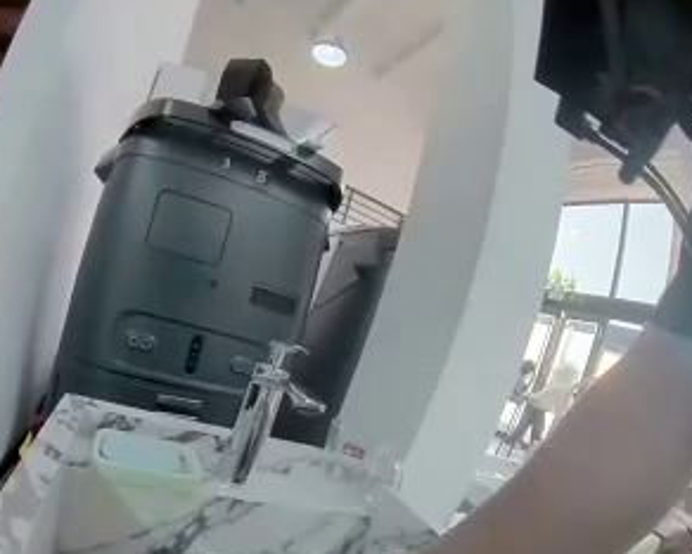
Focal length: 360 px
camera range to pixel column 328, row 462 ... 18.4 inches.
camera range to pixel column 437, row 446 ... 24.1 inches.
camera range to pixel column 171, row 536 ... 11.2 inches.
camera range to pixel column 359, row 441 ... 27.4 inches.
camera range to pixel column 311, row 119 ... 238.3 inches.
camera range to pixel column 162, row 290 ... 25.6 inches.
